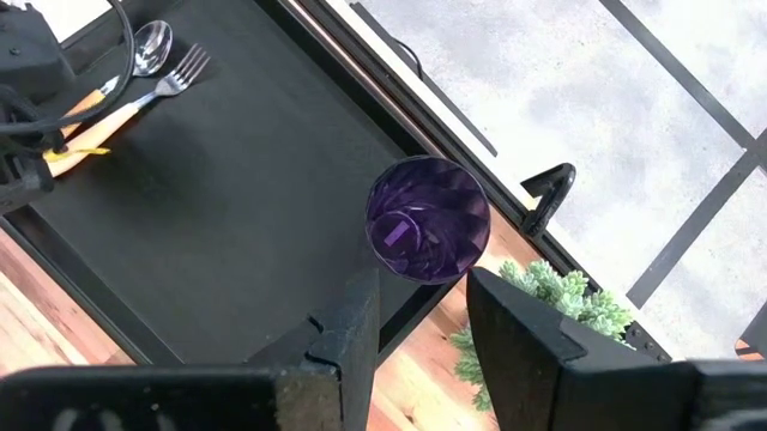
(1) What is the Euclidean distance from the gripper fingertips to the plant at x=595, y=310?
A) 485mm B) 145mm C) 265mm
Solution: C)
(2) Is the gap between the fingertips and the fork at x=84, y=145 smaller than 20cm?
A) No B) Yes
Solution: A)
